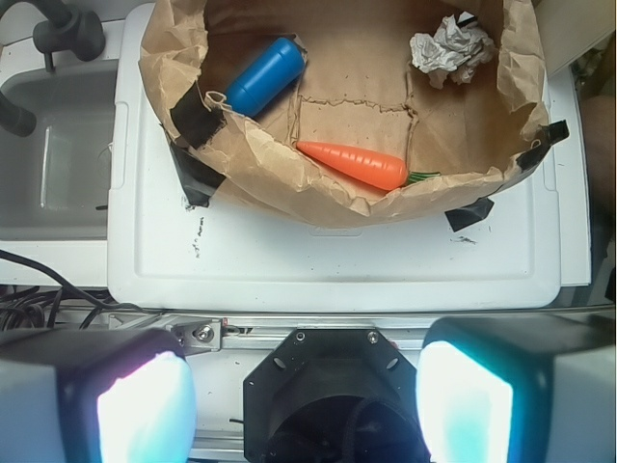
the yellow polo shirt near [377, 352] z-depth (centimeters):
No yellow polo shirt in this image
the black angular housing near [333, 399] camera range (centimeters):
19.8
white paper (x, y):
[450, 49]
